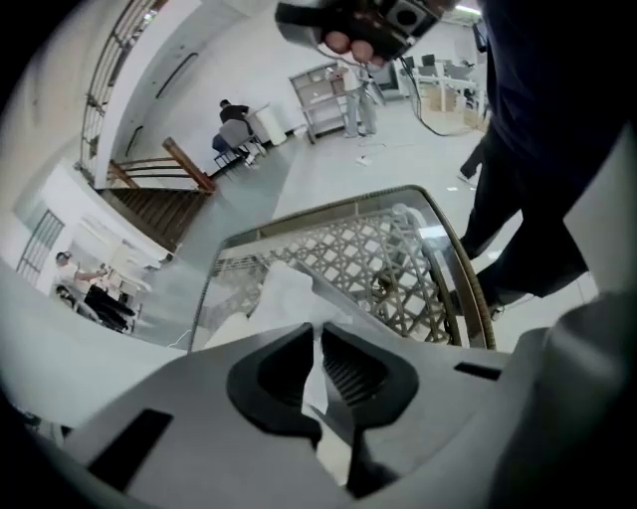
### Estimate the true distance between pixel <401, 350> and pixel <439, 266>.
13.8 centimeters.

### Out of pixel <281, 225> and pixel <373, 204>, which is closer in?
Pixel <373, 204>.

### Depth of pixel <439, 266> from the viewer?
15.0 centimeters.

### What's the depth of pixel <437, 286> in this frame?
14.4 centimeters.

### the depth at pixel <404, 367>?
5.0 centimeters.

